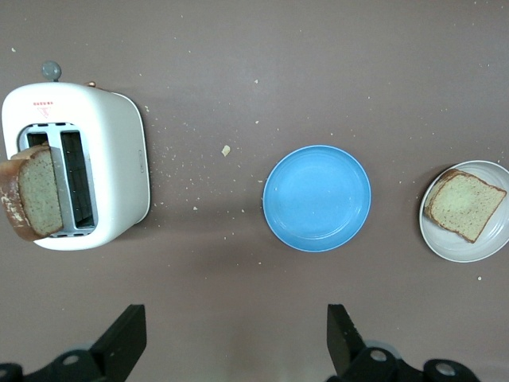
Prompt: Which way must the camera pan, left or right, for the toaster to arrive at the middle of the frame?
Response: Left.

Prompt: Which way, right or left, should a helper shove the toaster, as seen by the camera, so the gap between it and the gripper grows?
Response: Left.

